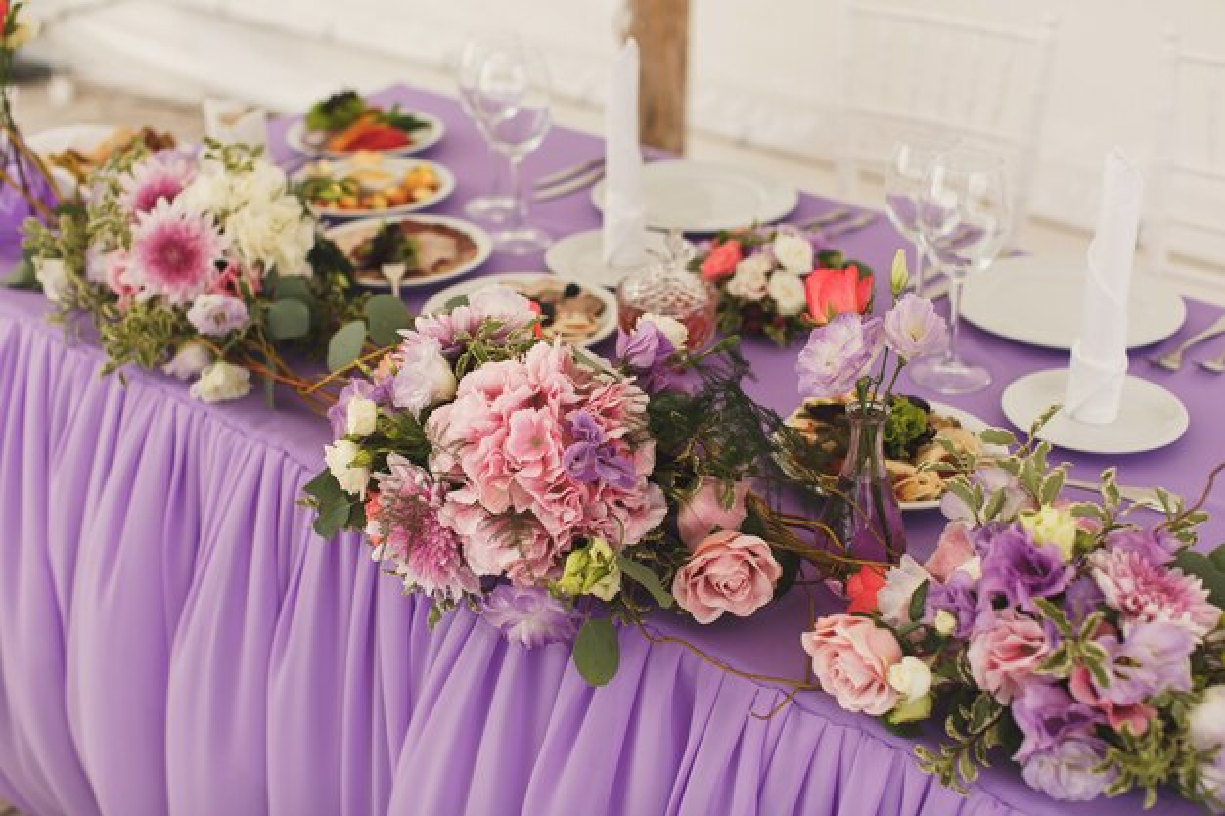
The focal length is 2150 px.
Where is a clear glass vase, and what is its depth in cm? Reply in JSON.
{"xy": [865, 494], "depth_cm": 171.1}
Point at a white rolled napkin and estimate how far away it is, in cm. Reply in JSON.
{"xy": [1106, 298], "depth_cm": 189.3}
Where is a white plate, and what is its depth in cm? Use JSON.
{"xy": [1059, 304], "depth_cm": 220.5}
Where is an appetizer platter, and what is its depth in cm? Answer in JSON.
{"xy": [899, 445], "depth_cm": 186.8}
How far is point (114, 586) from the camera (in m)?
2.181
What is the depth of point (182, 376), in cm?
211.3
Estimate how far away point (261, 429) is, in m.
2.036
